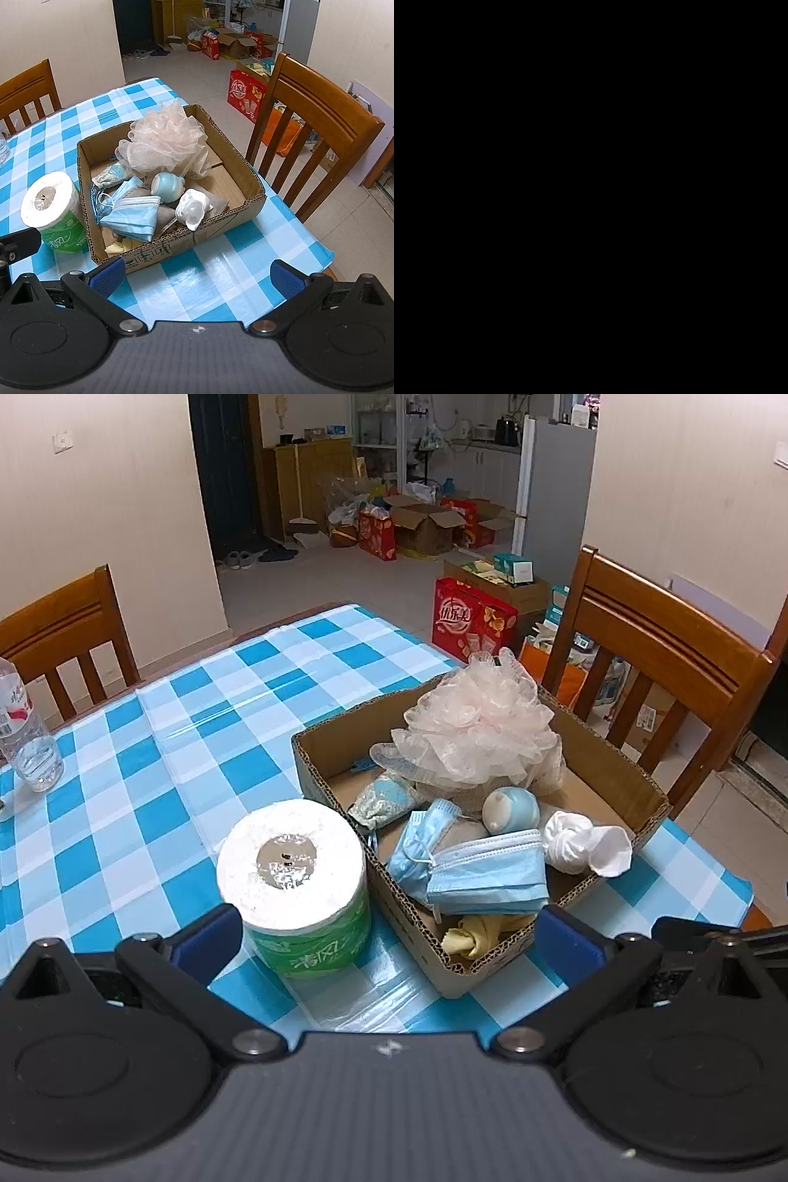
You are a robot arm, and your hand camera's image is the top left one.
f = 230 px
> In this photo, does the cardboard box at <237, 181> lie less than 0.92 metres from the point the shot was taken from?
Yes
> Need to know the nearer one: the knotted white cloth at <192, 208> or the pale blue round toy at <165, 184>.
That would be the knotted white cloth.
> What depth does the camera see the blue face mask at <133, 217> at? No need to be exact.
Somewhere near 0.27 metres.
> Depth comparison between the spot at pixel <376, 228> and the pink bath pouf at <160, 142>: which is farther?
It would be the spot at pixel <376, 228>.
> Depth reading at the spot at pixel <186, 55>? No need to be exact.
Maybe 2.75 metres.
